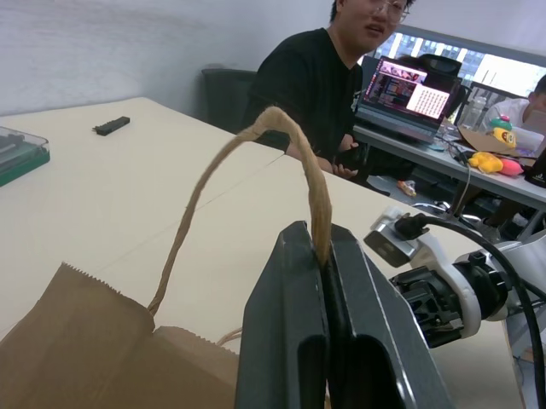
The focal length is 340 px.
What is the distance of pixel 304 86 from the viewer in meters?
0.885

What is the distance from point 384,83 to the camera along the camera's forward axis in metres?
1.328

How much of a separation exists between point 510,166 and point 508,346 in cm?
92.6

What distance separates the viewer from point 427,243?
0.294 m

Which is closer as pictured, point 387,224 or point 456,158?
point 387,224

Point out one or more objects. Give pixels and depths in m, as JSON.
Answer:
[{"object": "seated person", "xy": [321, 86], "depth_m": 0.902}]

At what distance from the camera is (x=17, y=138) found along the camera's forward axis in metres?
0.503

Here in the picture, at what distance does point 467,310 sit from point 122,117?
737 millimetres

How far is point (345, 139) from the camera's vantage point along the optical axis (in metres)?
1.038

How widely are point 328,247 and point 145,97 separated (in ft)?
3.472

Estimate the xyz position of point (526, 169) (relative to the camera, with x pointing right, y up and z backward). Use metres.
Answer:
(0.849, 0.127, -1.111)

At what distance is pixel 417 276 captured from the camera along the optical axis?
0.284 meters

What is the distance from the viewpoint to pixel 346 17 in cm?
88.0

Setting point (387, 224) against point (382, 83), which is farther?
point (382, 83)

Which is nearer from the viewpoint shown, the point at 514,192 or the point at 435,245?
the point at 435,245

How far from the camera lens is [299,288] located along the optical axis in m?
0.064

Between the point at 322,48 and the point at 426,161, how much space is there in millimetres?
525

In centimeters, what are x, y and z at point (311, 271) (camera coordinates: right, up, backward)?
(0.8, -1.3, -6.8)
